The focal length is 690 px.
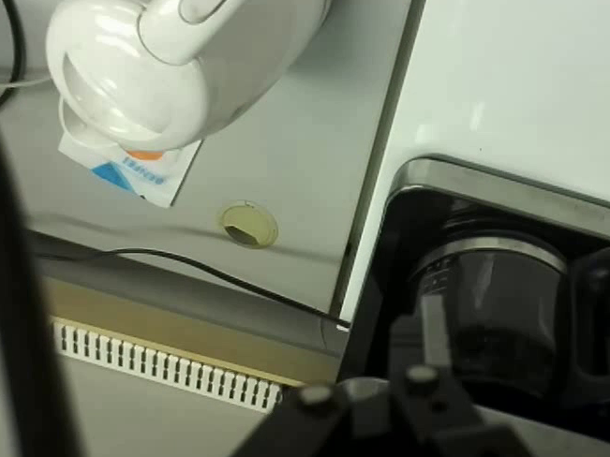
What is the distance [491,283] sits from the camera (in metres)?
0.458

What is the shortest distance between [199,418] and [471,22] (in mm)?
546

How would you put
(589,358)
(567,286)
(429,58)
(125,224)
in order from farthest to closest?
(125,224) → (429,58) → (567,286) → (589,358)

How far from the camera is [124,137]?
1.605 feet

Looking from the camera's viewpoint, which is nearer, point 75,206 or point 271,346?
point 271,346

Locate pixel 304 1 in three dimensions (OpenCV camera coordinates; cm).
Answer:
(0.1, -18.2, 57.0)

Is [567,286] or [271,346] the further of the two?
[271,346]

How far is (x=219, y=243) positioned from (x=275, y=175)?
13.6 cm

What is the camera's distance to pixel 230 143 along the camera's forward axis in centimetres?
79.1

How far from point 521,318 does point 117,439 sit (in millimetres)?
521

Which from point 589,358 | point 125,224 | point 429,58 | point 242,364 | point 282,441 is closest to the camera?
point 282,441

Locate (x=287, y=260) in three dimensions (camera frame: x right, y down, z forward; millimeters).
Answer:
(-21, 41, 874)

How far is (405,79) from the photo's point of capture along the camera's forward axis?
0.525 m

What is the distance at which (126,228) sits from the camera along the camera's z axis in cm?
91.6

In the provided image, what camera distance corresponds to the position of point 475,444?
0.097 m

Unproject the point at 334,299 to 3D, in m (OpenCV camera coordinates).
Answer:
(0.038, 0.092, 0.892)

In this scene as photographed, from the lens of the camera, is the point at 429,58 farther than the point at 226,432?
No

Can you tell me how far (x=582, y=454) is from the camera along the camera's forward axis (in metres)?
0.337

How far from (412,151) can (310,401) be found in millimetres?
461

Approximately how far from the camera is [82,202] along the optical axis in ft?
2.980

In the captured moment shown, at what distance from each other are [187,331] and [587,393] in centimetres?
54.5

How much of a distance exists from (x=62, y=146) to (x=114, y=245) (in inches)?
5.80

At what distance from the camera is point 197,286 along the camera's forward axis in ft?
3.028
